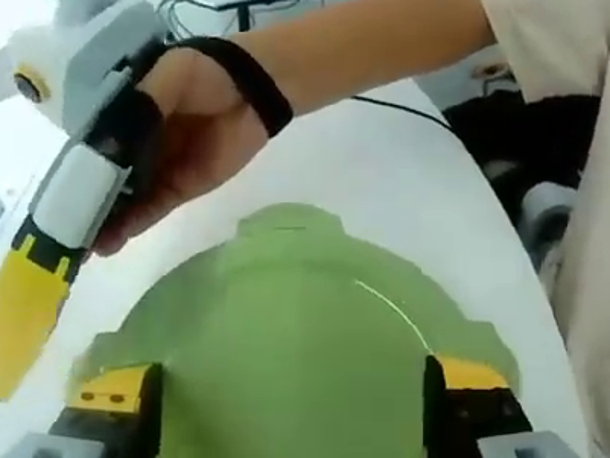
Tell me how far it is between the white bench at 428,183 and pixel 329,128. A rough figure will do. About 134 millimeters
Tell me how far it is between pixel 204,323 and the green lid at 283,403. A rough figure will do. About 42 millimeters
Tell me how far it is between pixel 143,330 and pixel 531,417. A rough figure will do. About 242 millimeters
